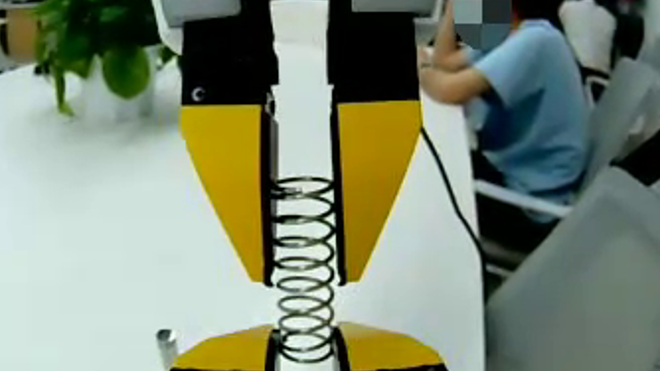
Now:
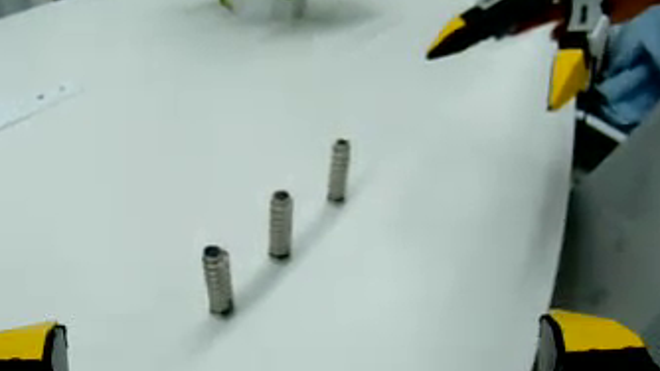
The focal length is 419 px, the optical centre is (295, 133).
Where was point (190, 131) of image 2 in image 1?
[10, 297]
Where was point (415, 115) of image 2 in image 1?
hidden
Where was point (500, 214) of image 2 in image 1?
hidden
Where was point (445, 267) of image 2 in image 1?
out of view
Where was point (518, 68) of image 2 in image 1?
hidden
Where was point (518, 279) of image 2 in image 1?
out of view
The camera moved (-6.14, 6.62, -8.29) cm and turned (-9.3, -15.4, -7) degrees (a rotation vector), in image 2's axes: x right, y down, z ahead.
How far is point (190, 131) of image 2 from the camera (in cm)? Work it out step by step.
Same point in image 1: (10, 297)
Lens distortion: too large to triangulate
Depth ≈ 43.9 cm
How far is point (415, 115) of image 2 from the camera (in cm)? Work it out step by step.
Same point in image 1: hidden, so can't triangulate
Depth ≈ 49.0 cm
